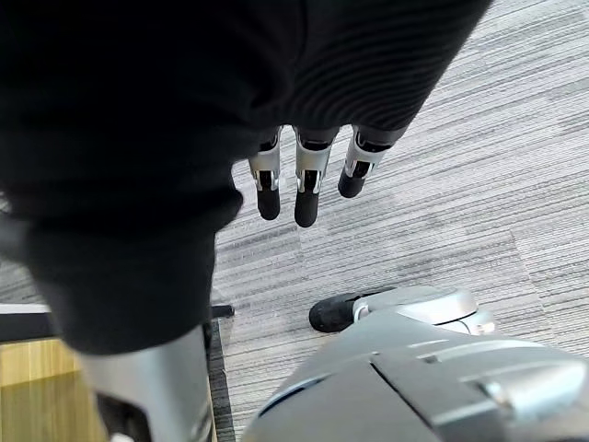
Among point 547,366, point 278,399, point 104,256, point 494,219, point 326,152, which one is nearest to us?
point 104,256

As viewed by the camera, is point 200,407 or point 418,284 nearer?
point 200,407

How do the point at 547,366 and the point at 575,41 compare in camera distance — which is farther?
the point at 575,41

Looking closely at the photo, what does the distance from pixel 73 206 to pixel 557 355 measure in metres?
0.12

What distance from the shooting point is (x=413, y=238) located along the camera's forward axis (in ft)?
1.70

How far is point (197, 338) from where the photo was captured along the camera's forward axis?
62 millimetres

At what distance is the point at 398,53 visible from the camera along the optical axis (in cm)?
5.9

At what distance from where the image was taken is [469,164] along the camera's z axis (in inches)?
20.32

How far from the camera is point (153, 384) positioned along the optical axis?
0.183ft

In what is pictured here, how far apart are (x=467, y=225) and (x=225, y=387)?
0.56 metres

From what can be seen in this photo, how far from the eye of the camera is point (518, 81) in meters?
0.52

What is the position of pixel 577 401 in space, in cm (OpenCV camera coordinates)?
(7.0, 4.1, 6.3)

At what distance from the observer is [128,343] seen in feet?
0.17

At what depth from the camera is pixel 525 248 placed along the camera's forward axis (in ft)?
1.54

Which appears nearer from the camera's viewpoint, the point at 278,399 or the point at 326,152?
the point at 278,399

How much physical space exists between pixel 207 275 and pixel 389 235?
51.6 centimetres

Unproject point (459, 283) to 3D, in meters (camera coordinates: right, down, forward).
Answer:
(0.304, 0.091, 0.485)

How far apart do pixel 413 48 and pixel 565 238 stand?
23.41 inches

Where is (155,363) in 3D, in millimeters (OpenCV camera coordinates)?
(-26, 26, 55)

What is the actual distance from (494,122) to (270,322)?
0.58m

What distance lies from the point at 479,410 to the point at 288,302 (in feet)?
1.66

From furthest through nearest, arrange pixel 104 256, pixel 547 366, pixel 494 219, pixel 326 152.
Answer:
pixel 494 219 > pixel 326 152 > pixel 547 366 > pixel 104 256

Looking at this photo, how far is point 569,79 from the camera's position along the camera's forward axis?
0.49m
